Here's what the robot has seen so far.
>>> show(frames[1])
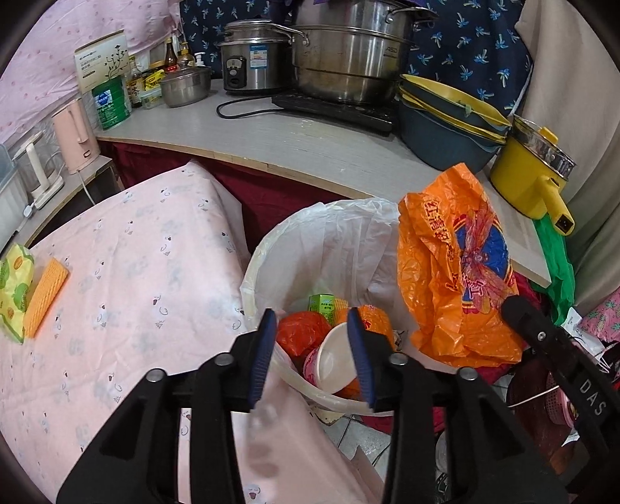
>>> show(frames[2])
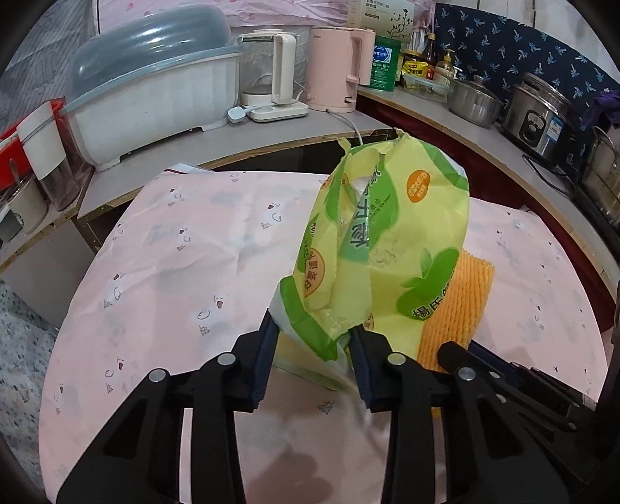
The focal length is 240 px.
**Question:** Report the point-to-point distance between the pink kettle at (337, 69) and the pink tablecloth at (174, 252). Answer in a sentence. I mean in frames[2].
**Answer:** The actual distance between the pink kettle at (337, 69) and the pink tablecloth at (174, 252) is close to 21.8 inches.

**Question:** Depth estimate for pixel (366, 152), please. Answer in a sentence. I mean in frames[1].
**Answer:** Pixel (366, 152) lies at roughly 15.2 inches from the camera.

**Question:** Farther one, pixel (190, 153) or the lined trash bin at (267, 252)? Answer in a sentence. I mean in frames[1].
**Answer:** In terms of distance to the camera, between pixel (190, 153) and the lined trash bin at (267, 252) the larger belongs to pixel (190, 153).

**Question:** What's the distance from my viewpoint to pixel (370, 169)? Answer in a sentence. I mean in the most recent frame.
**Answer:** Pixel (370, 169) has a depth from the camera of 4.6 inches.

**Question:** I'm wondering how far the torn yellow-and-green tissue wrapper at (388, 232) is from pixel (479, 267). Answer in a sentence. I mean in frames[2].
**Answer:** The segment joining pixel (479, 267) and the torn yellow-and-green tissue wrapper at (388, 232) has a length of 4.6 inches.

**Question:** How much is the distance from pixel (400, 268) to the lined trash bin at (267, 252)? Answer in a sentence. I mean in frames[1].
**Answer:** Going straight from pixel (400, 268) to the lined trash bin at (267, 252) covers 5.7 inches.

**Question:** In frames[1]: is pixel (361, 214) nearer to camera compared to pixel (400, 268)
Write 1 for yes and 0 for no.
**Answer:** 0

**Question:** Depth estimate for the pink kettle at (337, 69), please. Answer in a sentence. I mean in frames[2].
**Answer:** From the lens, the pink kettle at (337, 69) is about 18.1 inches away.

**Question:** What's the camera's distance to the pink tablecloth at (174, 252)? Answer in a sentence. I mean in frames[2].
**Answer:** From where the picture was taken, the pink tablecloth at (174, 252) is about 7.8 inches away.

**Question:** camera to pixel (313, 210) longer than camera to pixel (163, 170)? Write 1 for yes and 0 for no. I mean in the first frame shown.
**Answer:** 0

